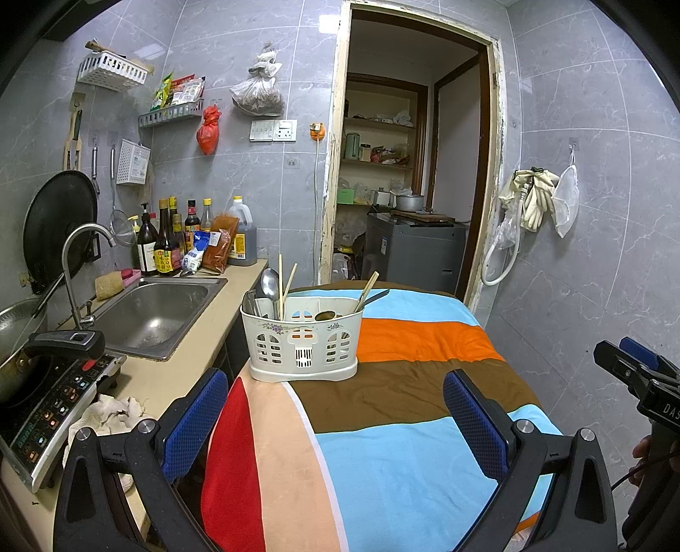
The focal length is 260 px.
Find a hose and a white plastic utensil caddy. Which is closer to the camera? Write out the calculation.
Hose: at (525, 188), depth ≈ 76.2 cm
White plastic utensil caddy: at (296, 347), depth ≈ 38.3 cm
Depths: 38.3 < 76.2
Closer to the camera: white plastic utensil caddy
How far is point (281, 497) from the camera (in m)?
0.224
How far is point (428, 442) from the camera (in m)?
0.299
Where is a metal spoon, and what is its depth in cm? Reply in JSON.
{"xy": [270, 277], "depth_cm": 42.8}
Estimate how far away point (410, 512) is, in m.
0.205
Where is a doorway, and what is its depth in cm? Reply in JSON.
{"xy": [412, 154], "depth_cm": 200.4}
